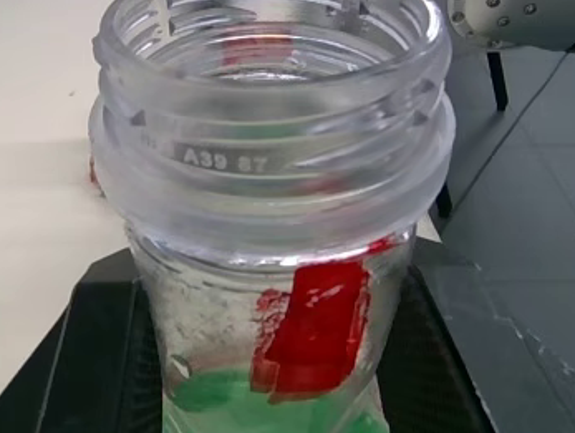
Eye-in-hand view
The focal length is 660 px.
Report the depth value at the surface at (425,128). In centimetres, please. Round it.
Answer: 7
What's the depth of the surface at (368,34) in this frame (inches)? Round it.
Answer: 3
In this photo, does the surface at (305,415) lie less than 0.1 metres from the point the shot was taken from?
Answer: Yes.
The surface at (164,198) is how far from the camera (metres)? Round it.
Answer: 0.06
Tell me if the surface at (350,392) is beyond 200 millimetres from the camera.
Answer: No.
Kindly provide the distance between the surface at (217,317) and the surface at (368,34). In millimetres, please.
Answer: 36
